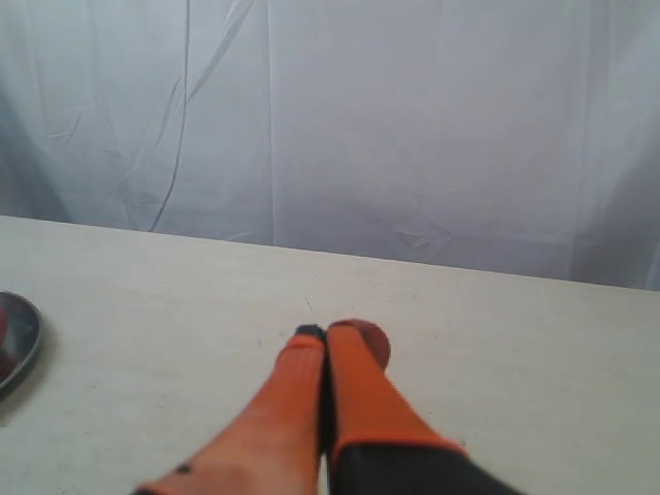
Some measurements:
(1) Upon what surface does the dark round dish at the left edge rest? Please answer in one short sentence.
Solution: The dark round dish rests on the pale tabletop.
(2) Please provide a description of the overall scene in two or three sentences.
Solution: An orange and black gripper extends from the bottom of the view over a pale tabletop, with a reddish rounded object just beyond its tips. At the left edge, a dark, round dish containing something red is partly visible. A light grey, creased sheet hangs behind the table.
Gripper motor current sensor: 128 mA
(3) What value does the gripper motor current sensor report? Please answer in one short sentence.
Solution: The gripper motor current sensor reports 128 mA.
(4) Which one is more in the foreground, point x=509, y=210 or the plate near x=15, y=334?
Solution: the plate near x=15, y=334
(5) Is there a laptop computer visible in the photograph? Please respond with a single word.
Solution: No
